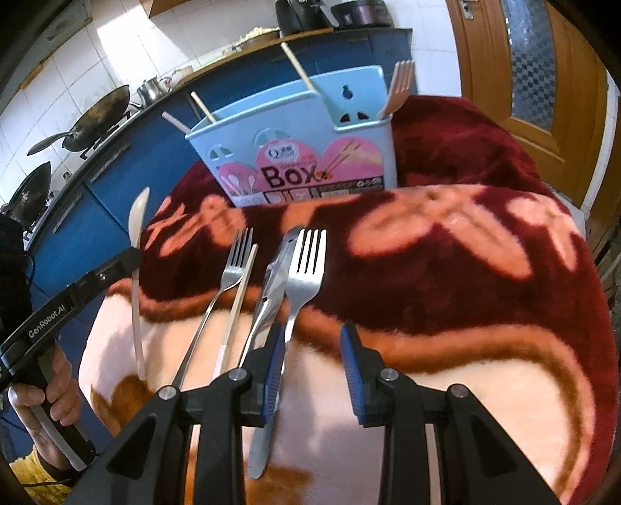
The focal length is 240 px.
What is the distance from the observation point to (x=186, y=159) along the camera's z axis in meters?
0.576

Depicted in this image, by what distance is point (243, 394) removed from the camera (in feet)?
0.238

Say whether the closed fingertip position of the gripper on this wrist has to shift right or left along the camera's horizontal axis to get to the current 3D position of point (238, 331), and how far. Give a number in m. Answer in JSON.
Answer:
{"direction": "left", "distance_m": 0.052}

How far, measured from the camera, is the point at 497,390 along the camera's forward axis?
0.276 ft

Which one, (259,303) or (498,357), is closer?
(498,357)

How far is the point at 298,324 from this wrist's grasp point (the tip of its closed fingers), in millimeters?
21

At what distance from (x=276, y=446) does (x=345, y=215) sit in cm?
17.5

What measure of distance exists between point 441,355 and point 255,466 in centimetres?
12.1

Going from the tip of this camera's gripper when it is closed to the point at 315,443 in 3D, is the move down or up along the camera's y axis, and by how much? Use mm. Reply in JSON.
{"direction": "down", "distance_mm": 55}

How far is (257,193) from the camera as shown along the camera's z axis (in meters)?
0.235

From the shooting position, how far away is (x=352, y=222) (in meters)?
0.186

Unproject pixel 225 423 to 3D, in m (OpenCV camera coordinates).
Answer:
(-0.025, 0.044, 0.055)

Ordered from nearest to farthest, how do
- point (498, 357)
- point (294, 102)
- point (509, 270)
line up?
point (498, 357)
point (509, 270)
point (294, 102)

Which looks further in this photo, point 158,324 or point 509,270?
point 158,324

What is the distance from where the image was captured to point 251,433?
0.112 metres

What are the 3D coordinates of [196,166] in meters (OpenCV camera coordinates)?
(-0.231, -0.208, 0.408)

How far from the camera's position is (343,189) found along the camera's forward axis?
0.212m

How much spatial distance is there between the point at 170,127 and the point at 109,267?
0.587 meters

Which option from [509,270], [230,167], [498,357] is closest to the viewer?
[498,357]

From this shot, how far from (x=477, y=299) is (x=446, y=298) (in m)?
0.021

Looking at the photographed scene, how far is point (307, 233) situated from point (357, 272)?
0.185ft

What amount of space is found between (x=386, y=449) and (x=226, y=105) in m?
0.791

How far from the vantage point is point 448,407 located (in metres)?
0.060

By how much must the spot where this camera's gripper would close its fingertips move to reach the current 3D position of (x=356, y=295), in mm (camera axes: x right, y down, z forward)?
(27, -20, 18)

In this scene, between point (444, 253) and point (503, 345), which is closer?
point (503, 345)

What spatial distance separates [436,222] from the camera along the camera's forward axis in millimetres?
159

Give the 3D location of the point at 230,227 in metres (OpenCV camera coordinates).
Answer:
(-0.084, -0.044, 0.234)
